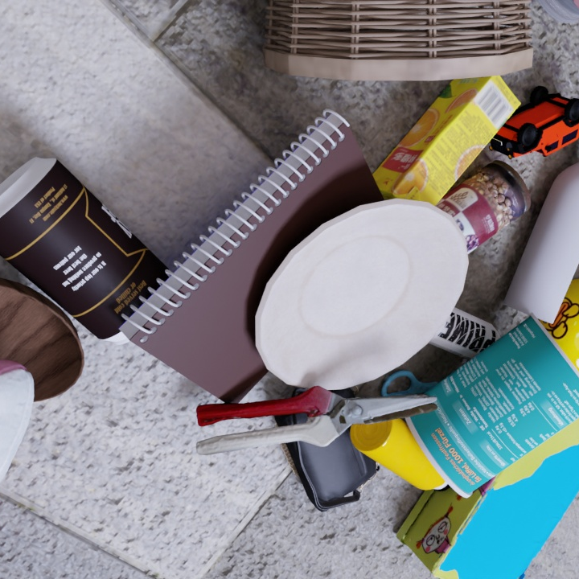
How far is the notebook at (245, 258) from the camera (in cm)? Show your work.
Edges: (354, 136), (149, 354)
Actual span ≈ 23.0 cm
Span in the image = √((354 − 149)² + (354 − 136)²) = 299 px
Focal length ≈ 740 px
Depth = focal length × actual span ÷ span in the image = 740 × 23.0 ÷ 299 = 56.9 cm
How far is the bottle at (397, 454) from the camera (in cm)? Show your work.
Edges: (353, 425), (445, 486)
Actual span ≈ 10.1 cm
Span in the image = √((445 − 353)² + (486 − 425)²) = 110 px
Depth = focal length × actual span ÷ span in the image = 740 × 10.1 ÷ 110 = 67.9 cm
